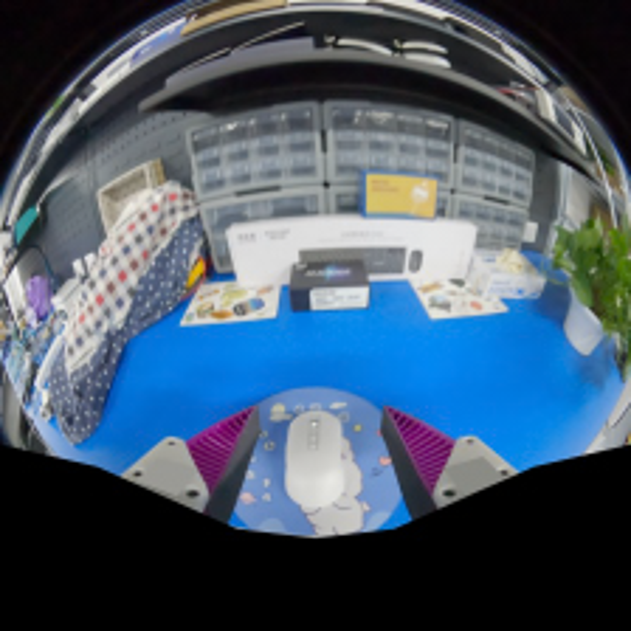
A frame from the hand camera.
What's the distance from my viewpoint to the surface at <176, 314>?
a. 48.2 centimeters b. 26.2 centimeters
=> a
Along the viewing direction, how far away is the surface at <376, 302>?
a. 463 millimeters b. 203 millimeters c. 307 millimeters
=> a
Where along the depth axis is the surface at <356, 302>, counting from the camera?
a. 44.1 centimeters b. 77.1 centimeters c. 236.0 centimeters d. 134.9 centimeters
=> a
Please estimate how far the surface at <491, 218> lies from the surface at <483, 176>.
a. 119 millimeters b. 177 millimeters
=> a
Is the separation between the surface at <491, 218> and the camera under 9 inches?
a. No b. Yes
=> a
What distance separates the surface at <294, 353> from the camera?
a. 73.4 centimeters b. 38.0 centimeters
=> b
